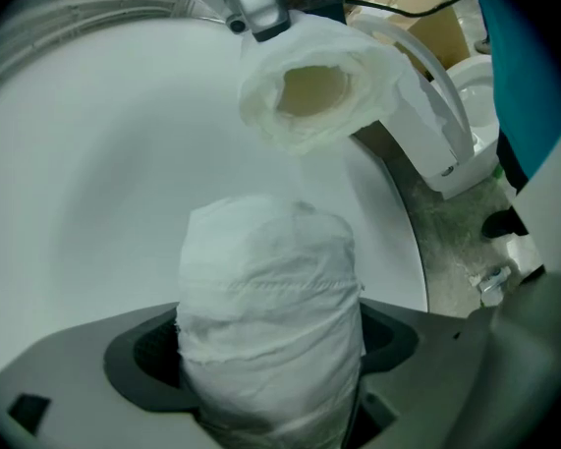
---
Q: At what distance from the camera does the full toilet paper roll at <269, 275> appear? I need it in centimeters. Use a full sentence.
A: The full toilet paper roll at <269, 275> is at a depth of 7 cm.
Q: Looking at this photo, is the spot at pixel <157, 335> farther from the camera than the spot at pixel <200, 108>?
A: No
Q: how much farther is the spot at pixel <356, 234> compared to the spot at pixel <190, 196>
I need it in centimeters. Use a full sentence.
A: The camera's distance to the spot at pixel <356, 234> is greater than its distance to the spot at pixel <190, 196> by 10 cm.
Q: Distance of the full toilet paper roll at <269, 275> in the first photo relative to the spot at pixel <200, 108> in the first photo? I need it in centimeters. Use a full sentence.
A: The distance of the spot at pixel <200, 108> in the first photo from the full toilet paper roll at <269, 275> in the first photo is about 35 cm.
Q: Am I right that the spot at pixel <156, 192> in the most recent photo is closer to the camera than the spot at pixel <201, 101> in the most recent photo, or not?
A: Yes
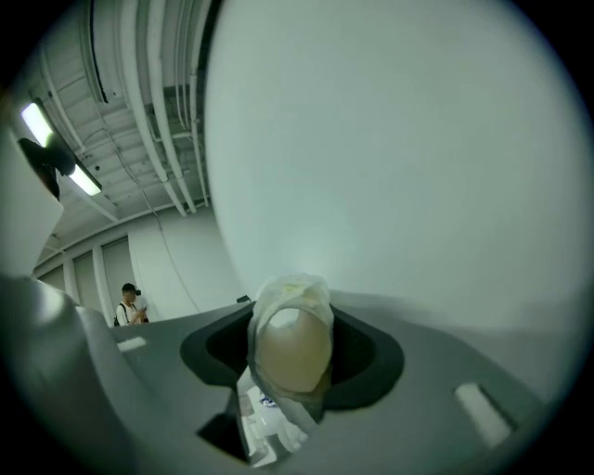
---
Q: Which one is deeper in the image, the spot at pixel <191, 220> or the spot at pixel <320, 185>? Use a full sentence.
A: Between the spot at pixel <320, 185> and the spot at pixel <191, 220>, the object deeper in the scene is the spot at pixel <191, 220>.
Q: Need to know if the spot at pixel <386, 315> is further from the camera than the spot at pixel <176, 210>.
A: No
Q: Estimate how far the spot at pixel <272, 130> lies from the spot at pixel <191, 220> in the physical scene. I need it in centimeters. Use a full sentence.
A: The actual distance between the spot at pixel <191, 220> and the spot at pixel <272, 130> is close to 251 cm.
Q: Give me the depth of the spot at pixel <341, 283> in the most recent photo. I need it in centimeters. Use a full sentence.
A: The depth of the spot at pixel <341, 283> in the most recent photo is 12 cm.
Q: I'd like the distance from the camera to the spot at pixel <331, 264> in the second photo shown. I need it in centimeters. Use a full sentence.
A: The depth of the spot at pixel <331, 264> in the second photo shown is 12 cm.
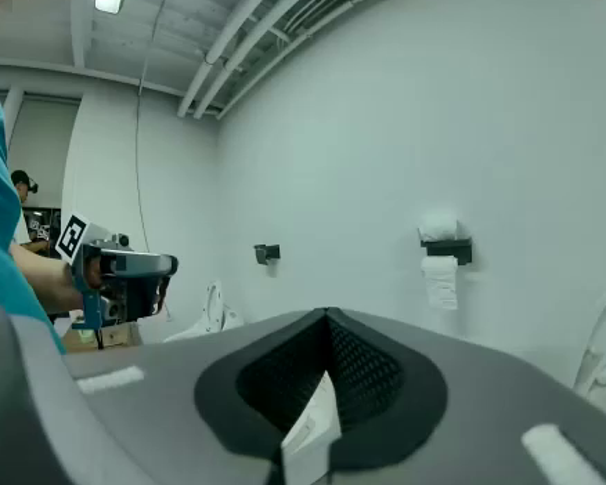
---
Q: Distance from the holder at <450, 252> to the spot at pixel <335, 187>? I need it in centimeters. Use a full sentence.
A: The estimated distance from the holder at <450, 252> to the spot at pixel <335, 187> is 63 cm.
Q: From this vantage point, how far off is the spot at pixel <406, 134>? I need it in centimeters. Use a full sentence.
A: The estimated depth of the spot at pixel <406, 134> from the camera is 73 cm.
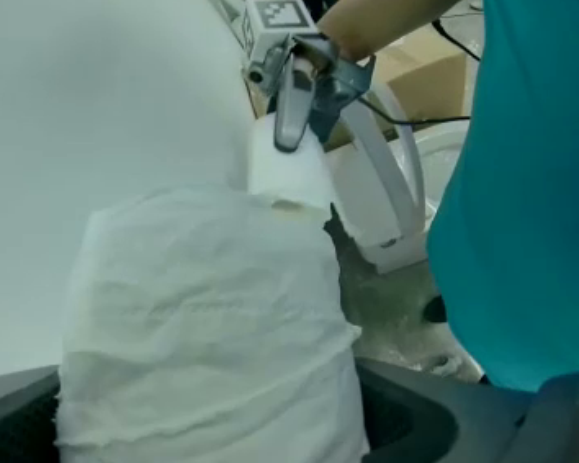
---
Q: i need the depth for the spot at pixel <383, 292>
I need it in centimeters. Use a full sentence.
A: The range from the camera to the spot at pixel <383, 292> is 128 cm.
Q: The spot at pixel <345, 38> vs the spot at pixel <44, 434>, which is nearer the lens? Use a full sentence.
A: In this photo, of the spot at pixel <345, 38> and the spot at pixel <44, 434>, the one closer to the camera is the spot at pixel <44, 434>.
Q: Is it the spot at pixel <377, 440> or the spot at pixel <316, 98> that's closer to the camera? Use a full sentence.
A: Depth-wise, of the spot at pixel <377, 440> and the spot at pixel <316, 98>, the nearer is the spot at pixel <377, 440>.
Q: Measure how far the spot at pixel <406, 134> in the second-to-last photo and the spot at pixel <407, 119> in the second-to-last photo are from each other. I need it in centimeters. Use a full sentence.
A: Measured point to point, the spot at pixel <406, 134> in the second-to-last photo and the spot at pixel <407, 119> in the second-to-last photo are 7 cm apart.
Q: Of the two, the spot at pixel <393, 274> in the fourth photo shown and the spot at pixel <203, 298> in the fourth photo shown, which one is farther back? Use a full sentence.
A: Comparing how far the spot at pixel <393, 274> in the fourth photo shown and the spot at pixel <203, 298> in the fourth photo shown are from the camera, the farther is the spot at pixel <393, 274> in the fourth photo shown.
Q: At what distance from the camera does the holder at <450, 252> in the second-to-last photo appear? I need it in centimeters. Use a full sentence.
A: The camera is separated from the holder at <450, 252> in the second-to-last photo by 65 cm.
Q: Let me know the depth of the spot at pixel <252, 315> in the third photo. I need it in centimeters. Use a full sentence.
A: The spot at pixel <252, 315> in the third photo has a depth from the camera of 181 cm.
